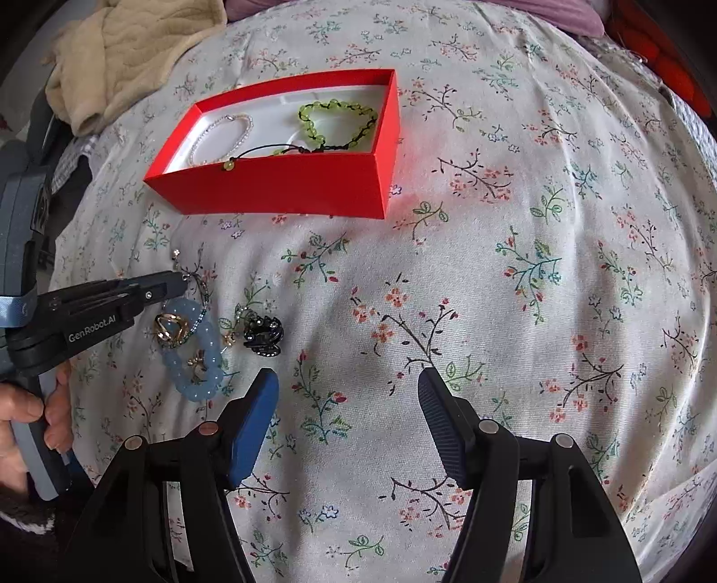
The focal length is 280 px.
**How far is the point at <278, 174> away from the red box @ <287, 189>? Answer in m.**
0.014 metres

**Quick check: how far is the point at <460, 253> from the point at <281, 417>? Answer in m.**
0.139 metres

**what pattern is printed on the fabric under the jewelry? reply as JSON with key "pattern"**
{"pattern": "floral sprigs"}

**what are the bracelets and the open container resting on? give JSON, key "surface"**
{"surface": "fabric-covered bed"}

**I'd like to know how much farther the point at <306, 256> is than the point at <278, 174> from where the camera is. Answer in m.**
0.029 metres

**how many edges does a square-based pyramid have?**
eight

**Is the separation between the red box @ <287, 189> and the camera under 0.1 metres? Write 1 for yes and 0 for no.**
0

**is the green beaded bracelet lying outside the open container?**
no, it's inside the container

